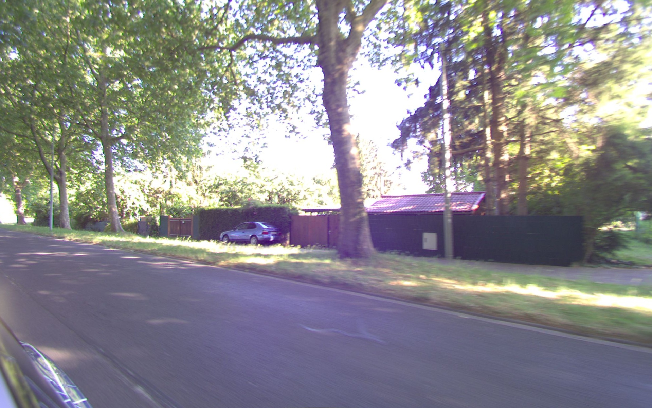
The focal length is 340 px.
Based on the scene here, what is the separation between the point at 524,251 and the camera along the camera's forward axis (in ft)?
38.8

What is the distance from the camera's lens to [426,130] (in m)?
13.3

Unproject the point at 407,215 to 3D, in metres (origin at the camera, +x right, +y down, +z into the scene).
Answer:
(4.51, 0.65, 17.68)

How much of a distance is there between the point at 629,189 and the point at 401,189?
7621 millimetres

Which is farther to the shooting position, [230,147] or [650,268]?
[230,147]

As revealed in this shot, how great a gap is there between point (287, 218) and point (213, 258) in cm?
1008

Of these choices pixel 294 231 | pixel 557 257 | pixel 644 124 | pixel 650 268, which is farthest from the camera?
pixel 294 231

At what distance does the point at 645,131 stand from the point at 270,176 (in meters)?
21.5

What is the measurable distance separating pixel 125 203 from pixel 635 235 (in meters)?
37.4

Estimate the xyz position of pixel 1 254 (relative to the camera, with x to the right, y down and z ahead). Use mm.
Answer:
(-12031, 1872, 12775)

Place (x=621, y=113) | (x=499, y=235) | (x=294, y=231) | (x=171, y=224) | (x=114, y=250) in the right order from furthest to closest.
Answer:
(x=171, y=224), (x=294, y=231), (x=114, y=250), (x=499, y=235), (x=621, y=113)

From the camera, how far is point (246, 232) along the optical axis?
1944 centimetres

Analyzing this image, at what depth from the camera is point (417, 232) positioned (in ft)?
47.4

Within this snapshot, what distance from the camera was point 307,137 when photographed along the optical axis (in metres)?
14.2

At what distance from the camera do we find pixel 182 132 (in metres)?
19.3

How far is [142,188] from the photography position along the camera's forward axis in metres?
33.1

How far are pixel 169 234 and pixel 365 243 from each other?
25.5 meters

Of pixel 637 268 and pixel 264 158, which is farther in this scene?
pixel 264 158

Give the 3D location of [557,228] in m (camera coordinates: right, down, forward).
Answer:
(7.84, 0.84, 11.24)

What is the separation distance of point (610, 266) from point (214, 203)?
3108 centimetres

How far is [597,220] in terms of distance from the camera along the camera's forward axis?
10518mm

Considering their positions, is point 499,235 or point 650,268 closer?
point 650,268

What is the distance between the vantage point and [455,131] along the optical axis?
47.5 ft
